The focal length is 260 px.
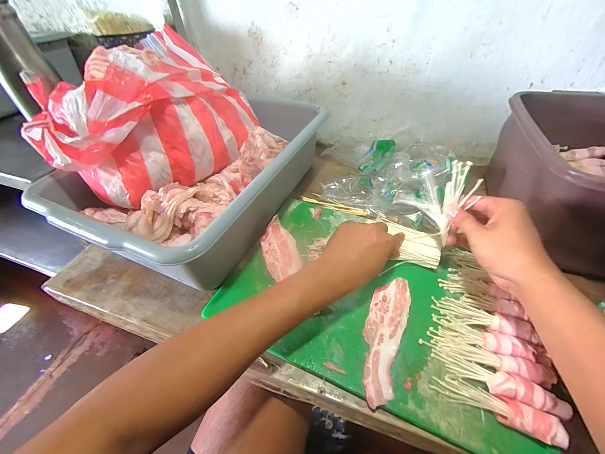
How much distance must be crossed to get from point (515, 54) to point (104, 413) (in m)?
0.82

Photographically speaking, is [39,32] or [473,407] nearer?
[473,407]

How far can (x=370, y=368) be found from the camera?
327mm

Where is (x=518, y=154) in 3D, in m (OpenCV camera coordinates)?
(0.384, -0.128, 0.459)

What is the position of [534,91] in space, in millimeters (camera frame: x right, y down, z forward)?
(479, -281, 534)

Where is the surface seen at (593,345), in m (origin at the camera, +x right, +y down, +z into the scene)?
(0.248, 0.101, 0.220)

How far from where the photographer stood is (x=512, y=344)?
31.7cm

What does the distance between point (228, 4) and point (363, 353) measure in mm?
814

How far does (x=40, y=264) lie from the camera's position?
2.871 ft

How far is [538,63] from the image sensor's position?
0.51 meters

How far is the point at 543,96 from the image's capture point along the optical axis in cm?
52.9

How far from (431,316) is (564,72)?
563 millimetres

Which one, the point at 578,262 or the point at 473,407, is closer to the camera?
the point at 473,407

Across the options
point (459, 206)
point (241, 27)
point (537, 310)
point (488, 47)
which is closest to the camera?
point (537, 310)

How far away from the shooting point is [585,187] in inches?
12.64

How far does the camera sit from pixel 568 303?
9.54 inches

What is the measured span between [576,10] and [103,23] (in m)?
0.95

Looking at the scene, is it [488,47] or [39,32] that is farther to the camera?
[39,32]

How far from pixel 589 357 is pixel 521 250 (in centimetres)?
10.6

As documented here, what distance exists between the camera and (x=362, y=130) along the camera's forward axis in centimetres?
71.8

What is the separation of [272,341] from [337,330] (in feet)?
0.37

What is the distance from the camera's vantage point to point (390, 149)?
2.031ft

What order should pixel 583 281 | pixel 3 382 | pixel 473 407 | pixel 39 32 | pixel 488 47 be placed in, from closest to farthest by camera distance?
pixel 473 407 < pixel 583 281 < pixel 488 47 < pixel 39 32 < pixel 3 382
